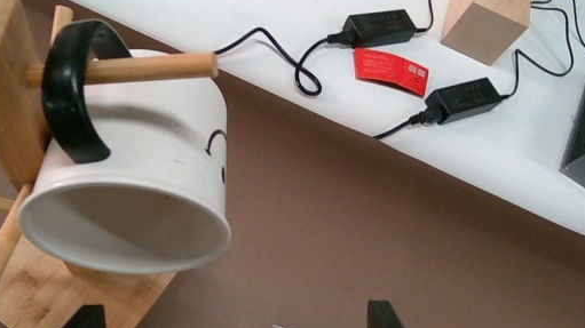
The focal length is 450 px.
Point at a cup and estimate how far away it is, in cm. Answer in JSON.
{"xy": [142, 209], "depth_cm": 24.5}
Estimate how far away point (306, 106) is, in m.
0.602
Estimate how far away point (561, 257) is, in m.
0.564
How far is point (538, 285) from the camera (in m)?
0.537
